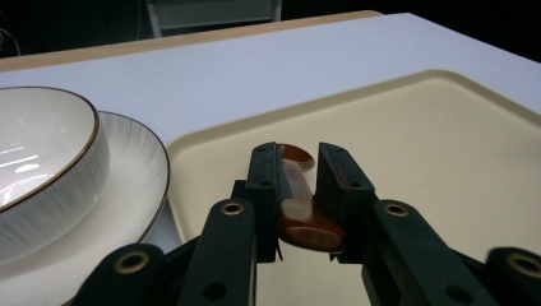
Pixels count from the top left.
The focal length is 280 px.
cream tray in view:
yes
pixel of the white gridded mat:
not in the image
lens-to-point (371,87) distance (millimetres):
414
lens-to-point (375,204) distance (millimetres):
75
